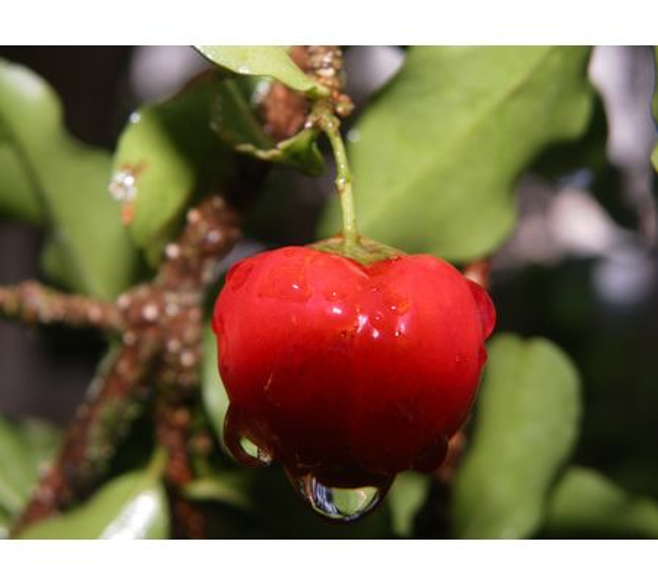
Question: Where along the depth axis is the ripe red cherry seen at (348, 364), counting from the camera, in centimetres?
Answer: ~10.7 cm

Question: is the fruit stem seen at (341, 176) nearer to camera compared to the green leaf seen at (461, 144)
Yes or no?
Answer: yes

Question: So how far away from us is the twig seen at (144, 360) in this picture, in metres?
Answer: ~0.148 m

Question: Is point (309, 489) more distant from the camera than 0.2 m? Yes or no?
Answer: no

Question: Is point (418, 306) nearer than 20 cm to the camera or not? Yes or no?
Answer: yes

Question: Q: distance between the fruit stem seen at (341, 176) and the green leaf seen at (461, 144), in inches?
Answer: ~1.1 in

